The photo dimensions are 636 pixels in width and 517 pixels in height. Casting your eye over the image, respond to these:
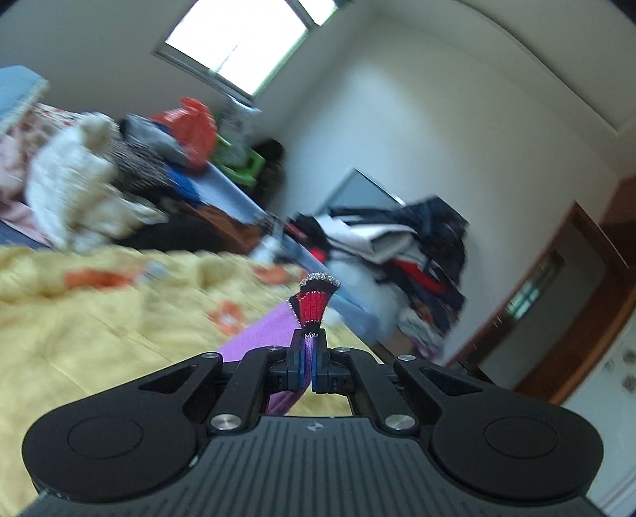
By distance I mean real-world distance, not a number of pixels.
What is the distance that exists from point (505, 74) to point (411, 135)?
44.92 inches

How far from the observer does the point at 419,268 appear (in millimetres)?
1874

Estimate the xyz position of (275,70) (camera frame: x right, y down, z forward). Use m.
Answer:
(-0.347, -1.708, 2.138)

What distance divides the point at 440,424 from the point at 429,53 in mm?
3098

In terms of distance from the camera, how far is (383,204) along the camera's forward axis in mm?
2426

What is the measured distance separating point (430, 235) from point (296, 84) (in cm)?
188.9

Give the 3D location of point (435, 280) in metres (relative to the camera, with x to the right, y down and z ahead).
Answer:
(0.803, 0.084, 1.872)

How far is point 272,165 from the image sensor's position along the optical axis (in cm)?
262.0

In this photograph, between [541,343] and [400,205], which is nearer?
[400,205]

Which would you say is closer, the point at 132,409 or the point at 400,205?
the point at 132,409

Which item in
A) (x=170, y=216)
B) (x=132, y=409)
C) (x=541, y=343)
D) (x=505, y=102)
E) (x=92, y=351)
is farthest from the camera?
(x=541, y=343)

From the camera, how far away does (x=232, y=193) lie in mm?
1195

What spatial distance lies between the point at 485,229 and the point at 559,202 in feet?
2.489

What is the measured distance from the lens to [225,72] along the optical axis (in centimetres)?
183.7

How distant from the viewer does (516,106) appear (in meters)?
1.855

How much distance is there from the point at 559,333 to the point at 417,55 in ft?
12.170

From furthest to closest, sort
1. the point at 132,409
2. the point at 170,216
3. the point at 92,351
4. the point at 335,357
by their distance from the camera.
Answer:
the point at 170,216
the point at 92,351
the point at 335,357
the point at 132,409

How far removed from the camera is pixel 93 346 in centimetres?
30.7

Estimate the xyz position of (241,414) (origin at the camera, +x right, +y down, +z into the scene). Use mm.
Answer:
(-17, 34, 62)

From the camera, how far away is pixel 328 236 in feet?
7.072

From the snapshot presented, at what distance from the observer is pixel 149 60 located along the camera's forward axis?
129.5 centimetres

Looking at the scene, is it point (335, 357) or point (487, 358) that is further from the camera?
point (487, 358)

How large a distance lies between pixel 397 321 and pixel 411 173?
1.238 meters
